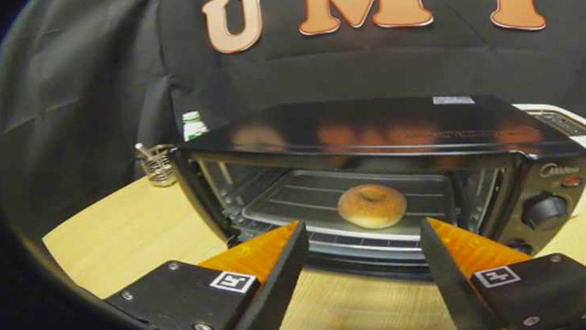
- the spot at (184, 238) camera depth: 45.9cm.
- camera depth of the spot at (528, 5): 35.5cm.
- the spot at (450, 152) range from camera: 15.7cm.
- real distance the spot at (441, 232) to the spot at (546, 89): 78.8cm.
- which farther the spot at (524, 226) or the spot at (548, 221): The spot at (524, 226).
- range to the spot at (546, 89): 46.2cm.
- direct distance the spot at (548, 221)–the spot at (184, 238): 53.5cm.
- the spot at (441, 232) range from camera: 11.7cm.
